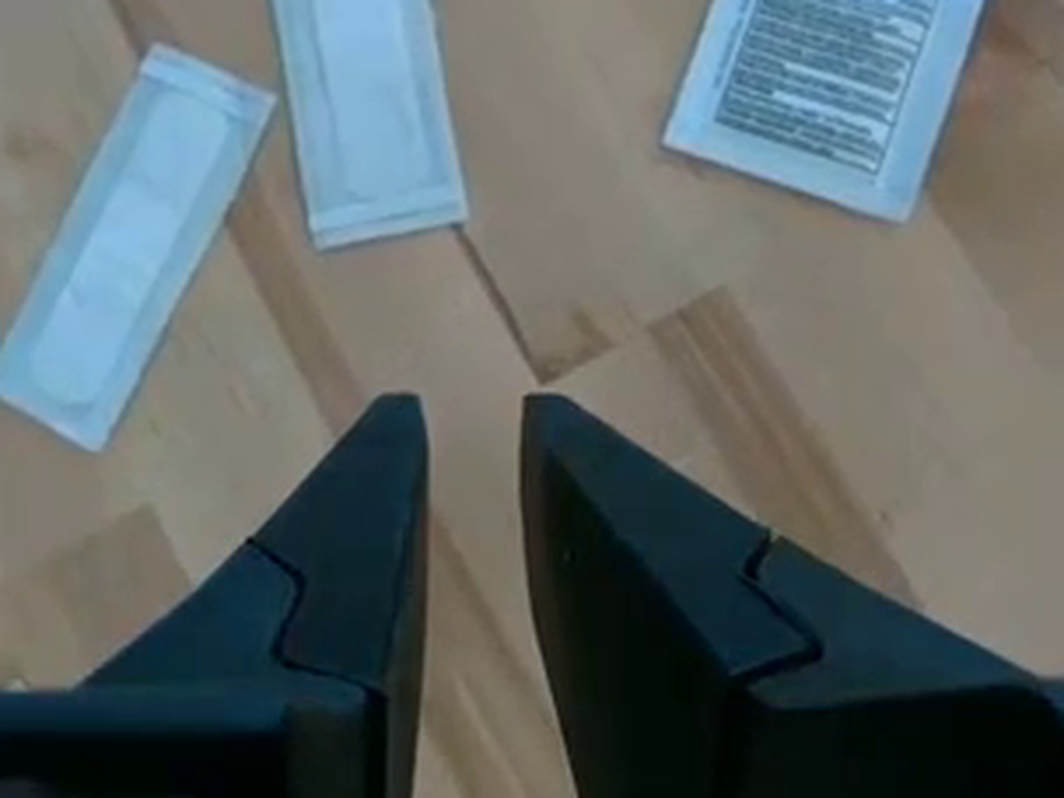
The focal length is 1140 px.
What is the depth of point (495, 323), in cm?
24.2
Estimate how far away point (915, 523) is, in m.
0.22
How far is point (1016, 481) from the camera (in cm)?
22.0
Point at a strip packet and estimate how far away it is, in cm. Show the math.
Pixel: (344, 36)
Edge pixels: (280, 59), (435, 32)
Size in the image = √((435 − 280)² + (59 − 32)²) = 157 px
True size ≈ 3.6 cm
Depth = focal length × true size / size in the image = 1140 × 3.6 / 157 = 26.1 cm
